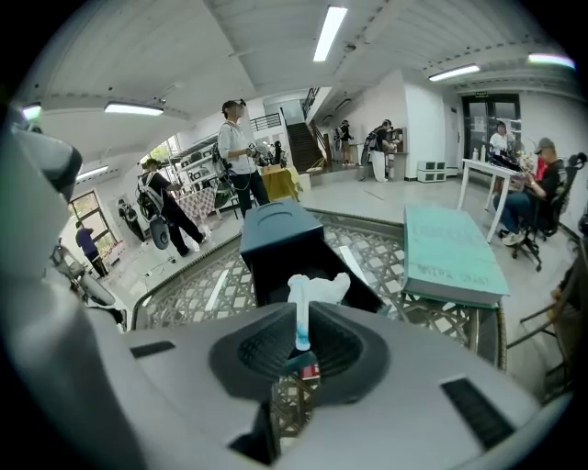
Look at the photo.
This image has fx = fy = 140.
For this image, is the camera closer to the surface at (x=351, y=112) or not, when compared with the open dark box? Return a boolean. False
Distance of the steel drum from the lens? I can't find the steel drum in this picture.
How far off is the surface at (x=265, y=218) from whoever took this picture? About 0.33 meters
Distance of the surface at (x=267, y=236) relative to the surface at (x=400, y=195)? About 2.82 meters
